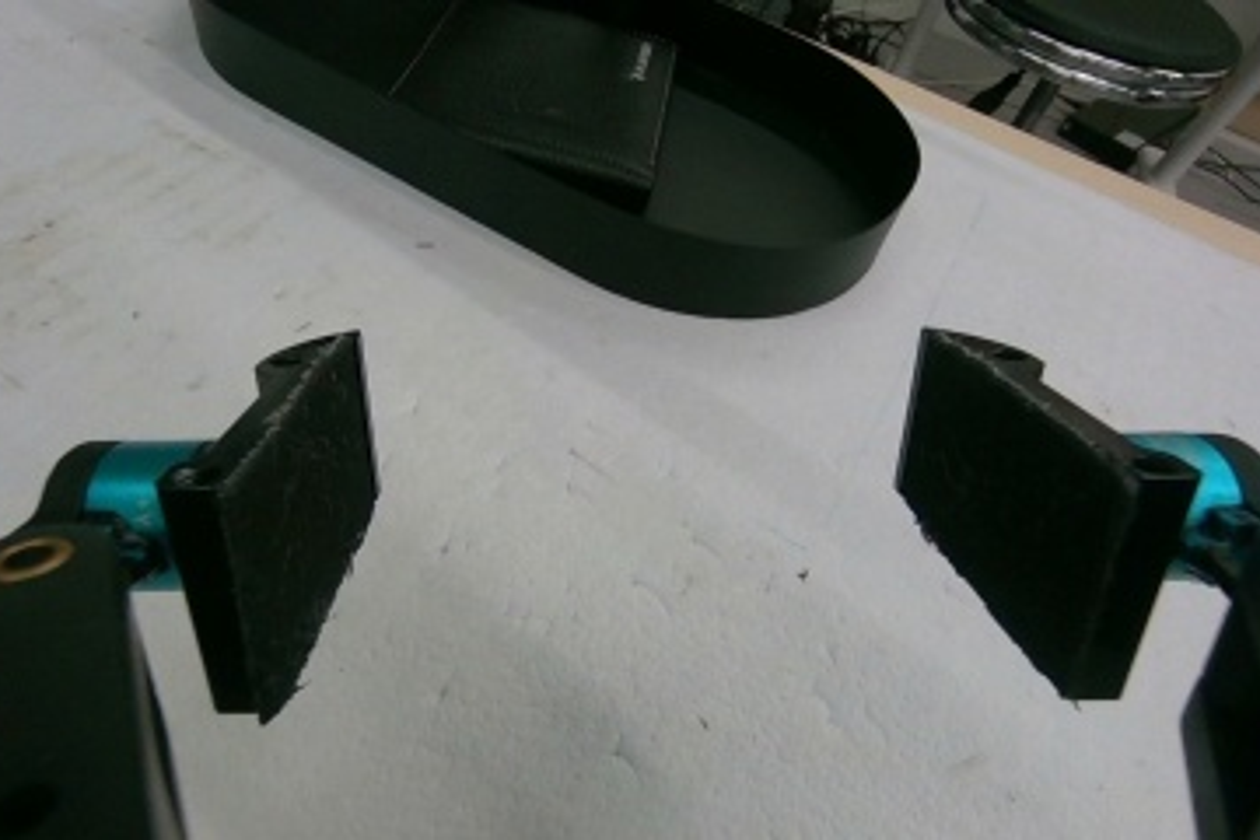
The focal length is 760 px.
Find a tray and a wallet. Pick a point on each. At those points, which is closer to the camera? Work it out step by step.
Tray: at (747, 264), depth: about 22.0 cm
Wallet: at (544, 82), depth: about 28.0 cm
Comparison: 22.0 < 28.0
Closer to the camera: tray
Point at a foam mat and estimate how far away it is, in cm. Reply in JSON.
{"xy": [624, 579], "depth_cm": 17.7}
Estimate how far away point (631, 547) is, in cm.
18.2
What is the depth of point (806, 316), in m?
0.245
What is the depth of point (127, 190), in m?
0.236
